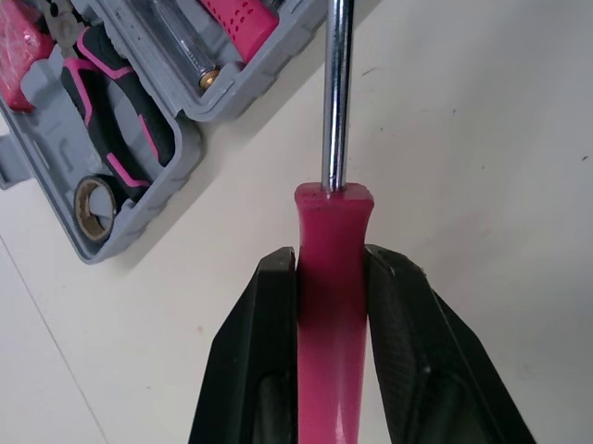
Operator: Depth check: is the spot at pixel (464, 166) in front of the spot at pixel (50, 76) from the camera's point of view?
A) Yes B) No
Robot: A)
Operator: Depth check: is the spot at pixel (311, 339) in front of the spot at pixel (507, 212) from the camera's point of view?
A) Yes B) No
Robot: A)
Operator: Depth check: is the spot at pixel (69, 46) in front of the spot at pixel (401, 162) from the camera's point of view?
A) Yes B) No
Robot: B)
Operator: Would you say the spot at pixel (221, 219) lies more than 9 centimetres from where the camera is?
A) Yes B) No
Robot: A)
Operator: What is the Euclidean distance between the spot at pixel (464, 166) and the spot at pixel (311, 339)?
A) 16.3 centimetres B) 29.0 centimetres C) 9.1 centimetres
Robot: C)
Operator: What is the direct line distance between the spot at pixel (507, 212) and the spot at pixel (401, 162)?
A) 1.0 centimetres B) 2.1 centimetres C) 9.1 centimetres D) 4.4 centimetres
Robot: D)
